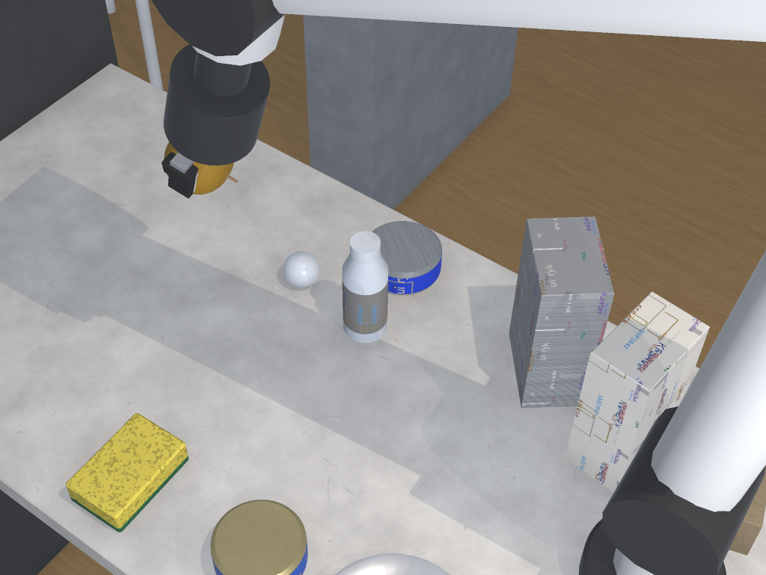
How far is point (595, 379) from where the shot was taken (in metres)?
0.996

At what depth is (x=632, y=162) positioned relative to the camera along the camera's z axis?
103.30 inches

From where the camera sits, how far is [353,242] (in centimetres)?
111.3

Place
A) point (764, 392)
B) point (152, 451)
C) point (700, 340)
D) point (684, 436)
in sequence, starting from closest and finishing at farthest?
point (764, 392), point (684, 436), point (700, 340), point (152, 451)

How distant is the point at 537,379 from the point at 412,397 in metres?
0.129

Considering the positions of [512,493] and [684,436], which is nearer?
[684,436]

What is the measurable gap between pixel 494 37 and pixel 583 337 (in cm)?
159.5

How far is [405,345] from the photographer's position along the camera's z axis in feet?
3.918

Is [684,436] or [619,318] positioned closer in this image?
[684,436]

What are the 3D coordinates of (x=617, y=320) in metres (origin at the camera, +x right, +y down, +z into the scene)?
(0.476, 0.066, 2.315)

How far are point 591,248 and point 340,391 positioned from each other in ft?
0.962

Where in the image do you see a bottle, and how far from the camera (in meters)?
(365, 289), 1.131 meters

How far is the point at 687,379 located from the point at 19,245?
740mm

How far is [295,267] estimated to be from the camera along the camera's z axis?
1.217 m

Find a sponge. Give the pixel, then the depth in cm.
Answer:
[127,472], 105.7 cm

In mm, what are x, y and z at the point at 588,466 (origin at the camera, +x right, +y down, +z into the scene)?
(195, 170, 1085)

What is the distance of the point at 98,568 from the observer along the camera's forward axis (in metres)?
1.941

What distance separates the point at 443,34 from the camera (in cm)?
231.8

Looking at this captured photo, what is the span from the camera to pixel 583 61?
2864mm
